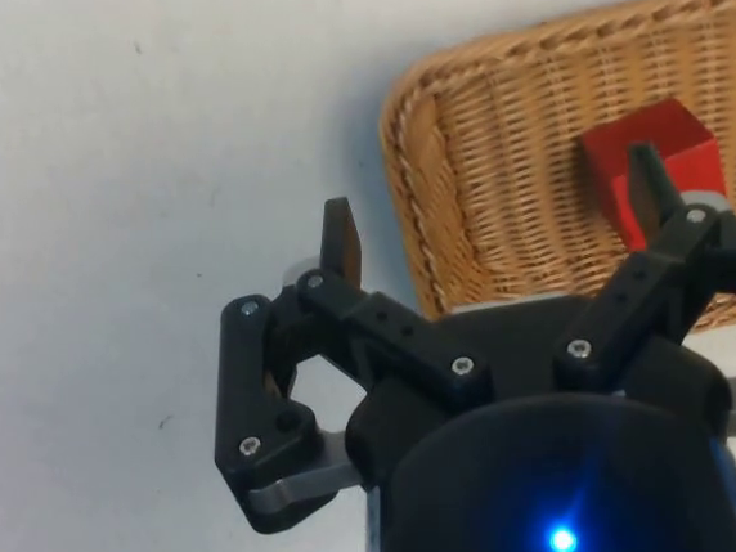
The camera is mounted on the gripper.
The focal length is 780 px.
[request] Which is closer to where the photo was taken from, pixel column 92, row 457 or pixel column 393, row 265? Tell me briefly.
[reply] Pixel column 393, row 265 is nearer.
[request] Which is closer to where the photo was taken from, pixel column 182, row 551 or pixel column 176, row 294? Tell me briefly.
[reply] Pixel column 176, row 294 is nearer.
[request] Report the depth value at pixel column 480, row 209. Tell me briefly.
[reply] Its depth is about 42.5 centimeters.
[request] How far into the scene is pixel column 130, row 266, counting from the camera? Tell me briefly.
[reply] I'd say 44.8 centimeters.
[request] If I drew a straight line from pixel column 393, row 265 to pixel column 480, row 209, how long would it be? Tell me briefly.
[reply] My estimate is 6.6 centimeters.
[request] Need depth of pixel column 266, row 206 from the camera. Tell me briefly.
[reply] Looks like 43.2 centimeters.
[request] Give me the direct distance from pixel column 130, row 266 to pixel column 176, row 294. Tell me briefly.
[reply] Best guess: 3.0 centimeters.
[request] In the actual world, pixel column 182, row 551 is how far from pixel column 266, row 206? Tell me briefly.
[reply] Somewhere around 31.1 centimeters.
